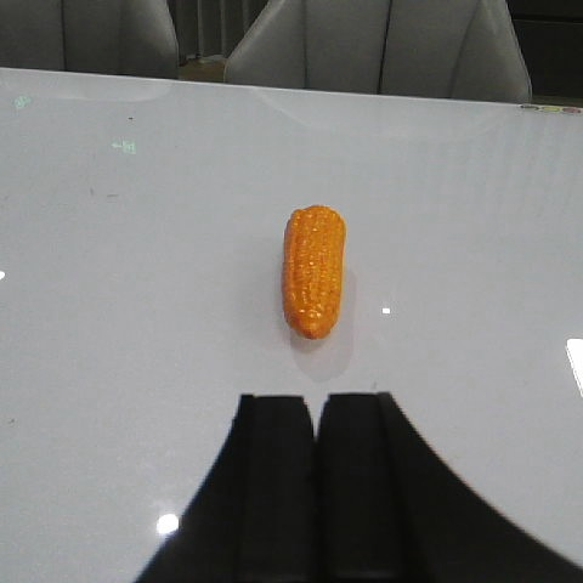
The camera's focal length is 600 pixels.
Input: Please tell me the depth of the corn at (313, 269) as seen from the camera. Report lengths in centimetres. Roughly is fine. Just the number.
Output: 39
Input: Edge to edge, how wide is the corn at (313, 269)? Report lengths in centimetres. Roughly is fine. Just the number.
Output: 4
